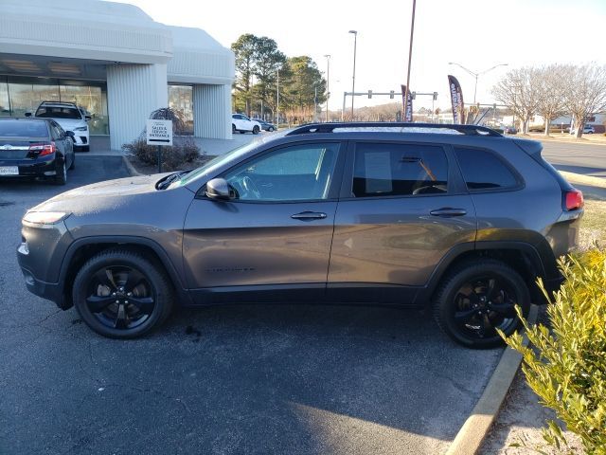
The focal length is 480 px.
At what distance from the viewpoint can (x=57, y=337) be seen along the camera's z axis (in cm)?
395

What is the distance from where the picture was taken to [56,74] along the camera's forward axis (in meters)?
24.7

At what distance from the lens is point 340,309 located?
15.3 feet

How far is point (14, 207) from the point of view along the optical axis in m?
8.89

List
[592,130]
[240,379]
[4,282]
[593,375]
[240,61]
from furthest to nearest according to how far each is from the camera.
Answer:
[592,130], [240,61], [4,282], [240,379], [593,375]

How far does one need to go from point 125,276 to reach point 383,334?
87.4 inches

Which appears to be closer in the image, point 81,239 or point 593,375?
point 593,375

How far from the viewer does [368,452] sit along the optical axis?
9.04ft

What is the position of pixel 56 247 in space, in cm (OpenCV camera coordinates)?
(-191, 16, 375)

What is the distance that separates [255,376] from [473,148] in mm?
2452

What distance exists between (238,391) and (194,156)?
11.7m

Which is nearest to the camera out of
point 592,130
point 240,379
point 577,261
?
point 577,261

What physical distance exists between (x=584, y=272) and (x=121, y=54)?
62.1ft

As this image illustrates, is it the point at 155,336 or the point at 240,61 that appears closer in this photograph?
the point at 155,336

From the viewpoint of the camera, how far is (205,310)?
452 cm

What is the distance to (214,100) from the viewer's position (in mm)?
28000

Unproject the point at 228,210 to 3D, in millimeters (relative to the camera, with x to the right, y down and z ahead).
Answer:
(-567, -126, 3686)

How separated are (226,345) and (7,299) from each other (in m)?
2.42

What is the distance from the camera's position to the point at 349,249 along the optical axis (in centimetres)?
371

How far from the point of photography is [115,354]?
12.2ft

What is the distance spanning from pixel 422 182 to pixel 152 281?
7.43ft

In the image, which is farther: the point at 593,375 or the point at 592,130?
the point at 592,130

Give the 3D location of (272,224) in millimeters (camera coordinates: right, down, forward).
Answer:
(-233, -25, 3660)
